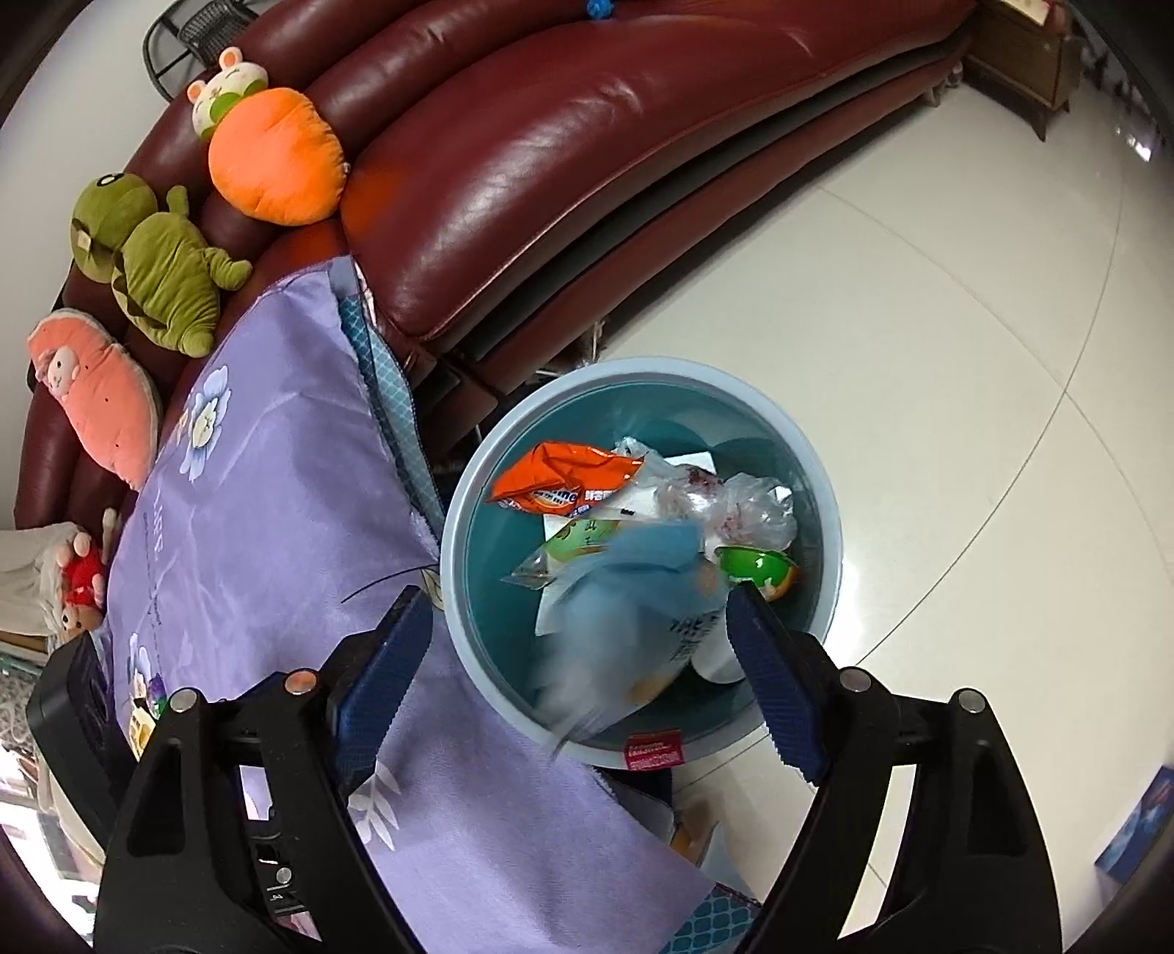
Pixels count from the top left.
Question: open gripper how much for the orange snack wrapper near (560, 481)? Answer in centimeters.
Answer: 5.0

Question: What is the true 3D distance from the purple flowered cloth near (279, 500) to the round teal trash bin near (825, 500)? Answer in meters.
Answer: 0.343

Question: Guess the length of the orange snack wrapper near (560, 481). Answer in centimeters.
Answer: 7.9

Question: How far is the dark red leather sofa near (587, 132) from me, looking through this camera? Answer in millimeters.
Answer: 405

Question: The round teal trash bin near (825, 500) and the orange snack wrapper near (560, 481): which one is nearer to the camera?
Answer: round teal trash bin

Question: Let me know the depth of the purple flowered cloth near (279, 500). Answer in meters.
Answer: 0.269

